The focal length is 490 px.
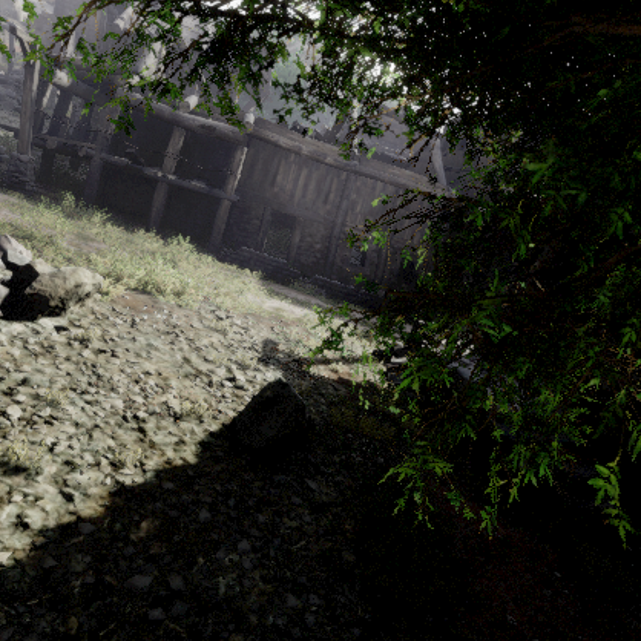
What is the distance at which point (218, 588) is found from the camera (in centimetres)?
446

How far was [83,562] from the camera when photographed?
168 inches

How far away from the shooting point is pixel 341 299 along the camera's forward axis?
19509 mm

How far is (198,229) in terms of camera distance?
21433 millimetres

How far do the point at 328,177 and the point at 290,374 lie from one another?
1410cm

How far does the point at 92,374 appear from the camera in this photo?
7.22 metres

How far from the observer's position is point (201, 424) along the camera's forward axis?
22.9ft

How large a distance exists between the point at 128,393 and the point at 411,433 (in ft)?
16.5

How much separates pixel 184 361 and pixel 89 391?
85.1 inches

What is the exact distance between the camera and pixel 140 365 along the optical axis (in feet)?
26.2

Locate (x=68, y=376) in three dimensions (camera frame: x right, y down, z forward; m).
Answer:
(-3.53, 0.80, 6.95)

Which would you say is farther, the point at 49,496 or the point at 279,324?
the point at 279,324

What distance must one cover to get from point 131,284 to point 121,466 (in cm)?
665

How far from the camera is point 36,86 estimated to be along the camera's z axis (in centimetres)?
1643

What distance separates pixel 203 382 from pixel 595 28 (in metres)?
7.71

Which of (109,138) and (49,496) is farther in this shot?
(109,138)

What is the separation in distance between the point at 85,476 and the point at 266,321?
798 centimetres

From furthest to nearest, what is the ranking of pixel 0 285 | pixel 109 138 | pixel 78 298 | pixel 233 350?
1. pixel 109 138
2. pixel 233 350
3. pixel 78 298
4. pixel 0 285

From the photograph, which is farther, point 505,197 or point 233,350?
point 233,350

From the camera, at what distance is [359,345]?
14013 millimetres

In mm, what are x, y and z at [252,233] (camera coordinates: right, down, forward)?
(-2987, -3748, 21837)

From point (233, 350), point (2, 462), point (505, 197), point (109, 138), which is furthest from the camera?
point (109, 138)

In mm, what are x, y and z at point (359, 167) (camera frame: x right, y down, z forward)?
(1719, -6660, 21914)
